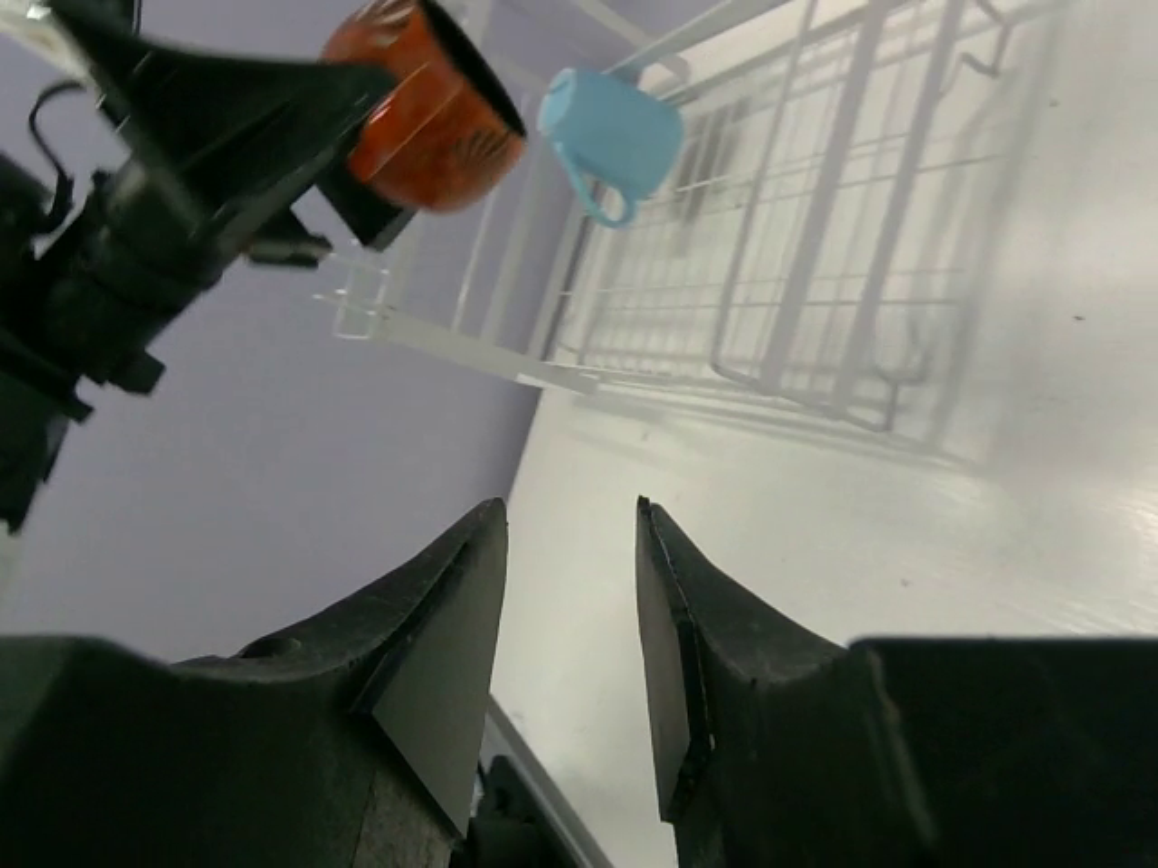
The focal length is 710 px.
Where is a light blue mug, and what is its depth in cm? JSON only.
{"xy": [612, 134], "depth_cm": 57.8}
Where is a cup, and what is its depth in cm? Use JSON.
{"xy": [444, 136], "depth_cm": 26.1}
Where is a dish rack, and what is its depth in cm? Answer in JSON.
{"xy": [789, 275], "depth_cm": 50.8}
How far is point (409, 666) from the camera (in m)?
0.079
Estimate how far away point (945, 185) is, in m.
0.424
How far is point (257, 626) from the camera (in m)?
0.745
